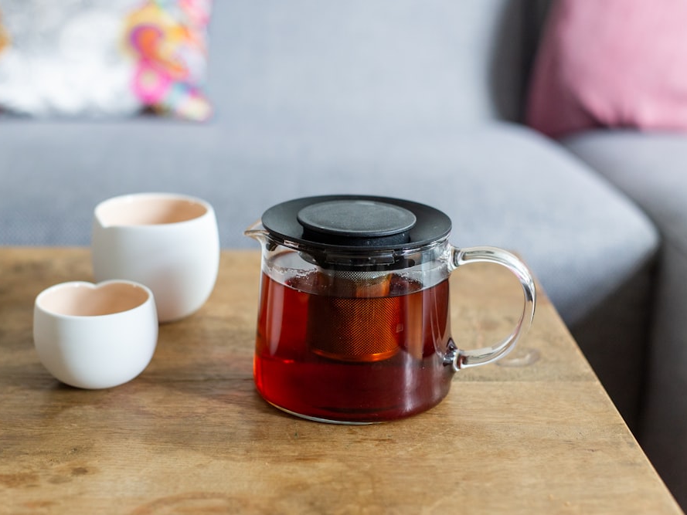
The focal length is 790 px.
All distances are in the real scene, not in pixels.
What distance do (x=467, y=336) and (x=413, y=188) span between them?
50cm

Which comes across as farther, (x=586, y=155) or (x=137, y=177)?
(x=586, y=155)

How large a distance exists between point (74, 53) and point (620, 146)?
3.39ft

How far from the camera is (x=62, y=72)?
4.80ft

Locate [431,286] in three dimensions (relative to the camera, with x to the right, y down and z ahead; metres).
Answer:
(0.06, 0.02, 0.54)

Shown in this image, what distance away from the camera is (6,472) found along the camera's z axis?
484mm

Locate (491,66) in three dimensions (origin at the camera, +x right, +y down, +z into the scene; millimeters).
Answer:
(315, -408, 1687)

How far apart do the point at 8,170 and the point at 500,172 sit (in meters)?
0.76

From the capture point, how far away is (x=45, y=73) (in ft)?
4.80

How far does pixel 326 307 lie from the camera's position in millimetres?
521

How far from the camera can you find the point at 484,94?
5.52ft

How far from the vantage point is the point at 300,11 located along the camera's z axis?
1638 mm

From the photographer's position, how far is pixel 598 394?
603 millimetres

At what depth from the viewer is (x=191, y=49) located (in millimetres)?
1515

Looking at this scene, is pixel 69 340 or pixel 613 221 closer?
pixel 69 340

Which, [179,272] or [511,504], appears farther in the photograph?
[179,272]

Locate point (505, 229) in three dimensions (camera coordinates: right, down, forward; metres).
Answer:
(0.23, -0.04, 1.11)

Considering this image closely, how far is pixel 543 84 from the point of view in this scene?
1.63m

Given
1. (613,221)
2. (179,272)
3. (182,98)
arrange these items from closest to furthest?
(179,272), (613,221), (182,98)

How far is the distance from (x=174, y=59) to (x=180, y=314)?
92 centimetres

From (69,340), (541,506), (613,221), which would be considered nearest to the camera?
(541,506)

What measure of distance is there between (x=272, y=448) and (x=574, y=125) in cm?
129

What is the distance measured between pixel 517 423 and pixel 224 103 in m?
1.19
